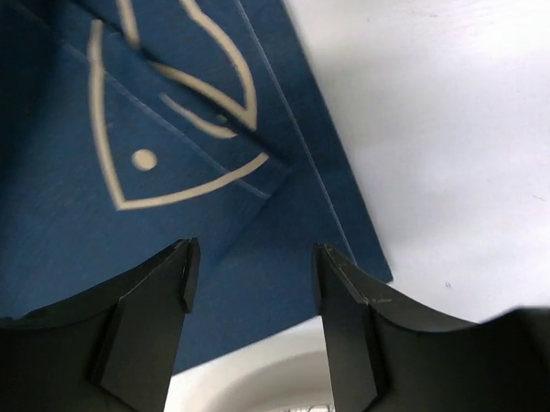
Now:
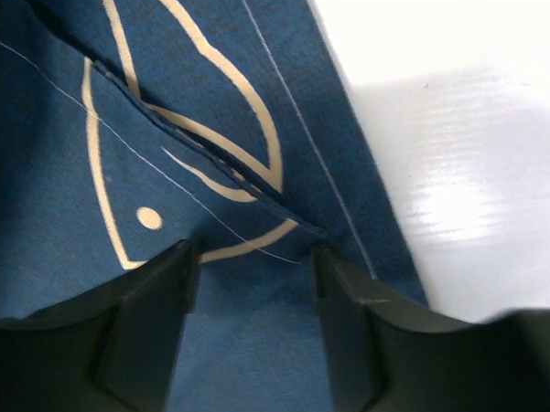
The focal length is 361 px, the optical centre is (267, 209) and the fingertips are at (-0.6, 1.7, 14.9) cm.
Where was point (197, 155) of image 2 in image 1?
[190, 101]
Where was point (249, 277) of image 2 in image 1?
[233, 202]
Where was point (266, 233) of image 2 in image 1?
[245, 164]
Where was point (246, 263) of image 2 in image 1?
[231, 190]
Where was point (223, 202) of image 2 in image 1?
[209, 139]
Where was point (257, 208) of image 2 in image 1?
[237, 143]
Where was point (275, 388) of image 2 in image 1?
[254, 305]
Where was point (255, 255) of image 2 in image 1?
[236, 184]
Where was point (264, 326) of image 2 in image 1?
[242, 252]
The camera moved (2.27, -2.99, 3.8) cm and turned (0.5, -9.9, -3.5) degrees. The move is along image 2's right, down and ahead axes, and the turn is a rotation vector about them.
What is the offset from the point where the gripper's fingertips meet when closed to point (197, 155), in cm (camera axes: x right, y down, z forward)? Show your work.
Match in image 1: (190, 101)
Lens distortion: small
Corrected for the turn = (190, 101) rotated by (-0.5, 9.9, 3.5) degrees = (260, 104)
Disparity in x = 260 - 197 = 63 px
Pixels from centre = 260 - 267 = -7 px
Depth = (focal length · move right - pixels from centre · move ahead) / disparity = (361 · 2.27 - (-7) · 3.8) / 63 = (819.47 - (-26.6)) / 63 = 846.07 / 63 = 13.4 cm
Right of the camera = (x - centre x) · depth / focal length = (197 - 267) · 13.4 / 361 = -2.6 cm
Down from the camera = (y - centre y) · depth / focal length = (155 - 209) · 13.4 / 361 = -2.0 cm
Offset = (right, down, depth) - fingertips = (-2.6, -2.0, 13.4) - (-0.6, 1.7, 14.9) = (-2.0, -3.7, -1.5) cm
Between the fingers? no
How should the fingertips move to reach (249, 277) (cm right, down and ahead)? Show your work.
Match in image 1: (233, 202)
Lens distortion: small
Corrected for the turn = (233, 202) rotated by (-0.5, 9.9, 3.5) degrees = (296, 205)
Disparity in y = 205 - 277 = -72 px
Pixels from centre = 205 - 209 = -4 px
Depth = (focal length · move down - pixels from centre · move ahead) / disparity = (361 · (-2.99) - (-4) · 3.8) / (-72) = (-1079.39 - (-15.2)) / (-72) = -1064.19 / (-72) = 14.8 cm
Right of the camera = (x - centre x) · depth / focal length = (249 - 267) · 14.8 / 361 = -0.7 cm
Down from the camera = (y - centre y) · depth / focal length = (277 - 209) · 14.8 / 361 = 2.8 cm
Offset = (right, down, depth) - fingertips = (-0.7, 2.8, 14.8) - (-0.6, 1.7, 14.9) = (-0.1, 1.1, -0.1) cm
Between the fingers? yes
